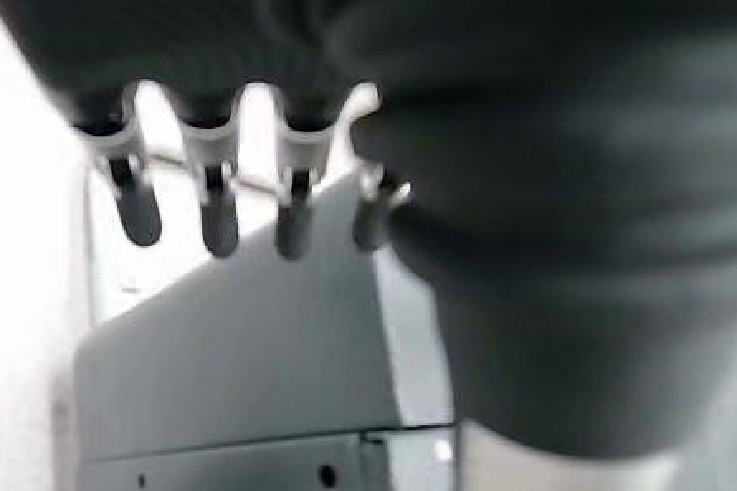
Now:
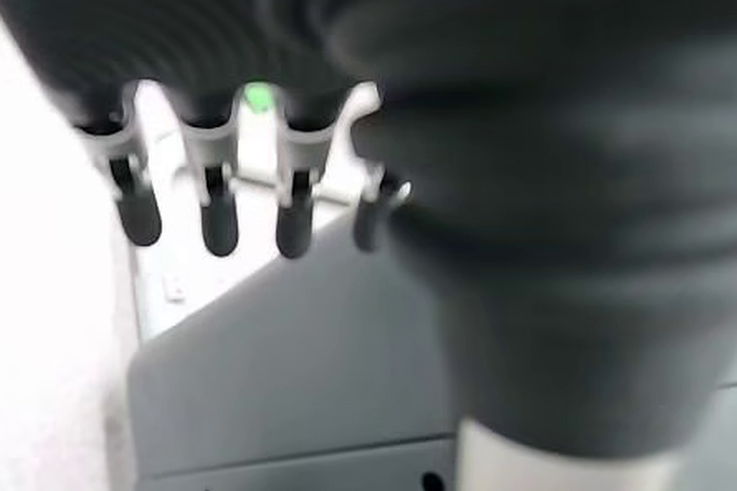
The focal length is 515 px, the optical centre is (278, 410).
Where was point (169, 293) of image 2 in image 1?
[123, 282]
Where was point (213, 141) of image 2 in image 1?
on the gripper
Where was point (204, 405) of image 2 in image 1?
[144, 394]
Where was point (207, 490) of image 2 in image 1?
[141, 475]
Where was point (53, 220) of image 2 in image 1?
[9, 199]
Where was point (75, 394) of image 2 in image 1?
[23, 375]
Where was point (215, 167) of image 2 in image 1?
on the gripper
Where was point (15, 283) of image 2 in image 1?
out of view
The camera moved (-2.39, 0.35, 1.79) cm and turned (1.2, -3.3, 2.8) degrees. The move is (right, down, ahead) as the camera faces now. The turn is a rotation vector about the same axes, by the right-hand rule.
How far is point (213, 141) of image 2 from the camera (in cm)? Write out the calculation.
Match in image 1: it moves with the camera, so can't triangulate
Depth by eye ≈ 13.1 cm
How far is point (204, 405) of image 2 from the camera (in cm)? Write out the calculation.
Match in image 1: (144, 394)
Lens distortion: small
With the camera's turn undone = (144, 394) rotated by (-1.2, 3.3, -2.8) degrees = (175, 411)
Disparity in x = 175 − 204 = -29 px
Pixels from centre = 175 − 278 = -103 px
Depth = (focal length × move right − pixels from centre × move ahead) / disparity = (515 × (-2.39) − (-103) × 1.79) / (-29) = (-1230.85 − (-184.37)) / (-29) = -1046.48 / (-29) = 36.1 cm
